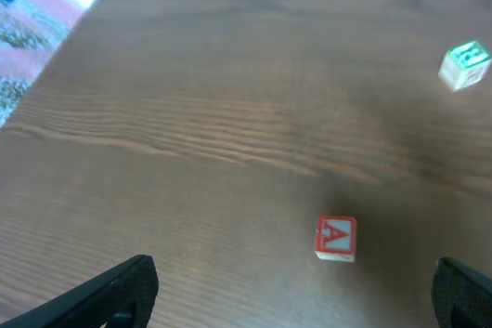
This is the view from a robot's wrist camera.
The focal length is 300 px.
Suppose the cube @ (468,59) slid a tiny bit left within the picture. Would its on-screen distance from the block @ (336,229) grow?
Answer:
no
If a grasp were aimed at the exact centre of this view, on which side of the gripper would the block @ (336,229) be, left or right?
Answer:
right
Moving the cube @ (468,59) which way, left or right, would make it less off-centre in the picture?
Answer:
left
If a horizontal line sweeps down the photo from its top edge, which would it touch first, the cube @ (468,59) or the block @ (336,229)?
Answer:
the cube
